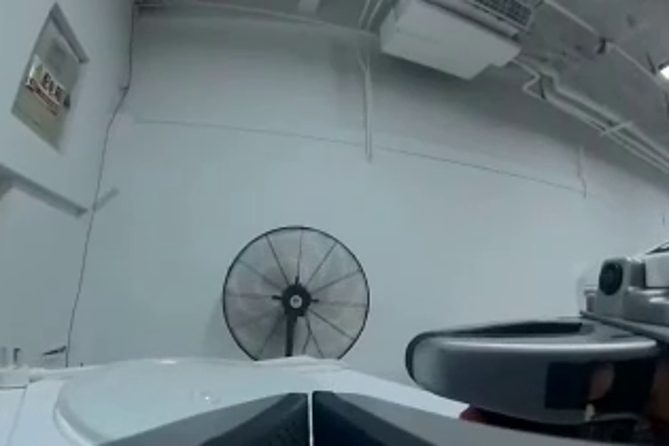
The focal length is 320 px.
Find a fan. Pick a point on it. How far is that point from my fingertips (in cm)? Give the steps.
Where the fingertips would meet: at (322, 379), depth ≈ 11.0 cm
Fan: at (294, 292), depth ≈ 164.0 cm
Forward = object depth - fingertip depth = 164.0 - 11.0 = 153.0 cm
Right of the fingertips ≈ -4.2 cm
Down from the fingertips ≈ 25.6 cm
Distance = √(forward² + right² + down²) = √(153.0² + (-4.2)² + 25.6²) = 155.2 cm
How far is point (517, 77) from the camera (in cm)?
246.9
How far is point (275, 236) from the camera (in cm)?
164.5
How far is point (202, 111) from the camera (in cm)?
194.2
